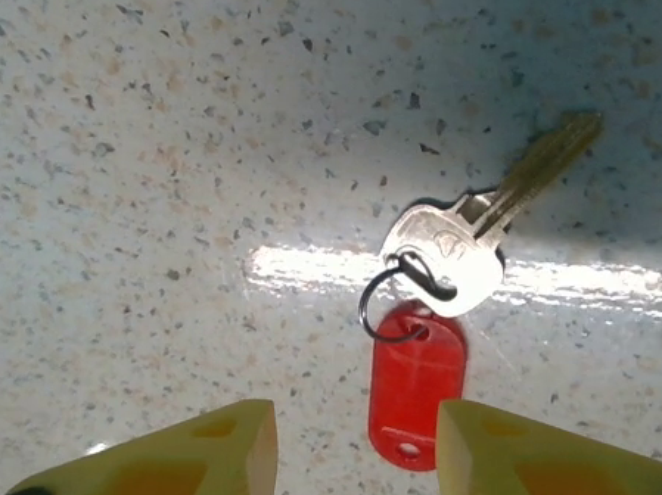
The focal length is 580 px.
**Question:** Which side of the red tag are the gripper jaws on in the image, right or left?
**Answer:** Left

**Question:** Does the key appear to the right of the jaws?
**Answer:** Yes

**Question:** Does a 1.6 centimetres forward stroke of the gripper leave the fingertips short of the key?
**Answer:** Yes

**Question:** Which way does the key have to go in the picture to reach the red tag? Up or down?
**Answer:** Down

